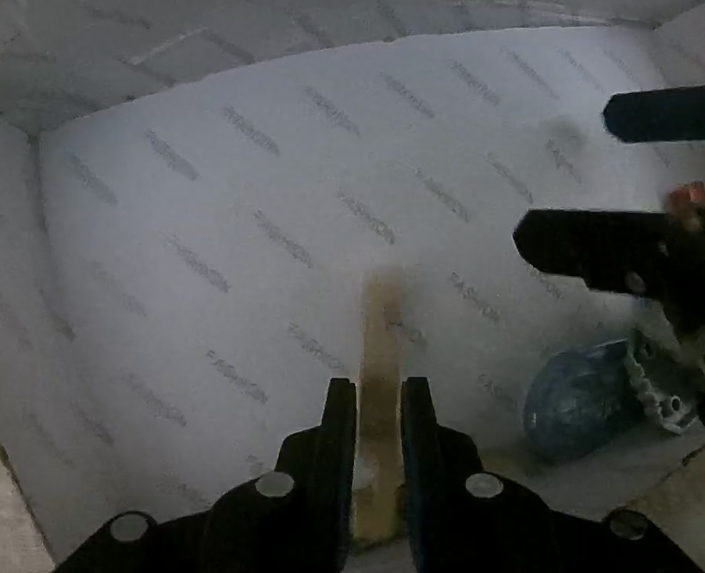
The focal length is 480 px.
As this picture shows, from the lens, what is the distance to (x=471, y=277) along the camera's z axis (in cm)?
15.1

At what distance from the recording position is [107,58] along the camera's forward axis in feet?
0.337

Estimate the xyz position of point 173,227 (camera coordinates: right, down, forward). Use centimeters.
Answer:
(-5.3, -1.7, 13.4)

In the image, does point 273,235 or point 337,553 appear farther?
point 273,235

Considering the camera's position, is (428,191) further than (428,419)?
Yes

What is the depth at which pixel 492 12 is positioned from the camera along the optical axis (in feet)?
0.468

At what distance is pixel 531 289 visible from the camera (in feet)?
0.511

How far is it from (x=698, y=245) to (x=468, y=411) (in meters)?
0.094

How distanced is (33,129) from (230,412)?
0.108 meters

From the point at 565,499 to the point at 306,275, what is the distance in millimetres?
106

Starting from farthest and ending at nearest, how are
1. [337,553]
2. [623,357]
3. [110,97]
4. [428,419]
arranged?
1. [623,357]
2. [110,97]
3. [428,419]
4. [337,553]

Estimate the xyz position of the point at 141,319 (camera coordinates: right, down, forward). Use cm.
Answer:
(-6.2, 1.0, 13.2)

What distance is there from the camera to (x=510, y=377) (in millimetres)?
153

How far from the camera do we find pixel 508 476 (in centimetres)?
14.8

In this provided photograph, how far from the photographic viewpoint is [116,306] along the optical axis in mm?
131

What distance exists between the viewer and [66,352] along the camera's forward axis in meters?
0.124

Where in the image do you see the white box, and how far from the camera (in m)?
(288, 181), 0.141 m

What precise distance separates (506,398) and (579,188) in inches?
3.17
